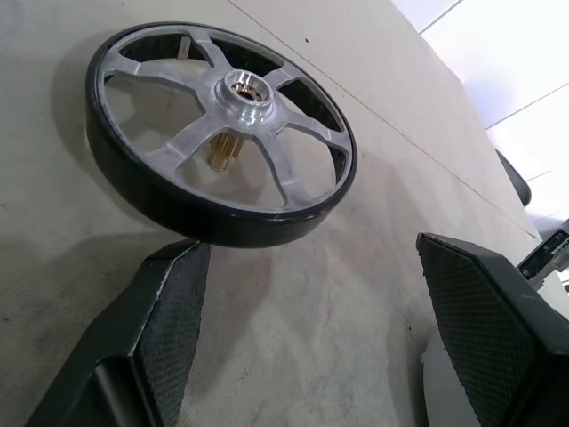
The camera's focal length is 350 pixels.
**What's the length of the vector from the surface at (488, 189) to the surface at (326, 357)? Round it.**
17 inches

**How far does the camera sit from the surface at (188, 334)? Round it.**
3 inches

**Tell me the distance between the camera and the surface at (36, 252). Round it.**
3 inches

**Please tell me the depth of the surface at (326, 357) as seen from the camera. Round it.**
5 inches

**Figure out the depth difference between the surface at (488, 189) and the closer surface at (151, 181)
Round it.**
15 inches

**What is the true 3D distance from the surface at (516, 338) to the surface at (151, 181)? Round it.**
3 inches

